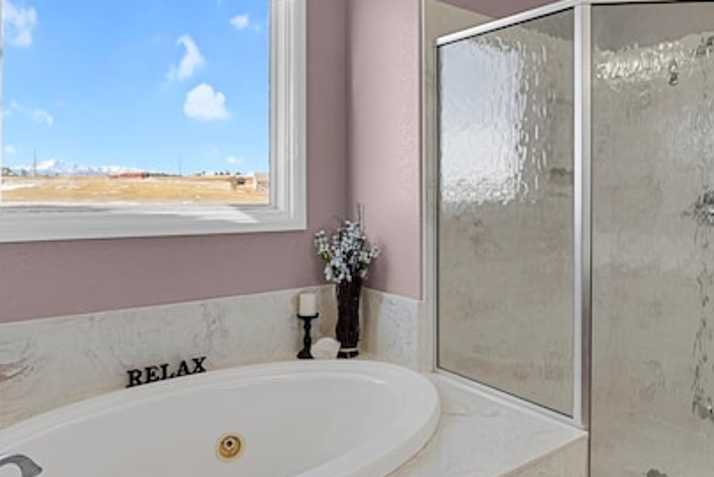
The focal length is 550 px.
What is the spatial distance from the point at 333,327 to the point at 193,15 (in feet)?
4.66

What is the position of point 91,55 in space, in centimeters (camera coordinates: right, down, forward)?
(-94, -66, 203)

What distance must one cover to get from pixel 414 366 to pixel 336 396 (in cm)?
32

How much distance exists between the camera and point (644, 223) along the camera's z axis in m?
1.63

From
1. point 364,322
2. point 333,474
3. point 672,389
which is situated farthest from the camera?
point 364,322

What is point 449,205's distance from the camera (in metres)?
2.11

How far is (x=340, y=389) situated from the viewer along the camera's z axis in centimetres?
208

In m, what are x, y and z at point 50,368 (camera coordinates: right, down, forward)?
(-0.98, 0.41, 1.93)

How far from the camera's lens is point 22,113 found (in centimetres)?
193

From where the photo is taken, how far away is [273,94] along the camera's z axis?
2.36 meters

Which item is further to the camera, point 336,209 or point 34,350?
point 336,209

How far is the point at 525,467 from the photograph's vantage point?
1467 mm

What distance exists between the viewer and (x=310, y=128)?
2.39 metres

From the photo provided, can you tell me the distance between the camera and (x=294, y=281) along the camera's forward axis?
2393 millimetres

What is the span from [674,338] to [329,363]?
3.99 ft

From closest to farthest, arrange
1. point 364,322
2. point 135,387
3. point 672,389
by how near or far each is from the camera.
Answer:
point 672,389 < point 135,387 < point 364,322

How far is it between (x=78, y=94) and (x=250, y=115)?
62 cm

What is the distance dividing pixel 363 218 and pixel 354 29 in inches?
33.0

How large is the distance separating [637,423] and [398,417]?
2.41 feet

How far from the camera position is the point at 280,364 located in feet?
7.08

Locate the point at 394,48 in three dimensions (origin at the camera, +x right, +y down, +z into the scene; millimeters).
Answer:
(156, -764, 2148)

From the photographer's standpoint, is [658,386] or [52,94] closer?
[658,386]

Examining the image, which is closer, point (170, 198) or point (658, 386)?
point (658, 386)
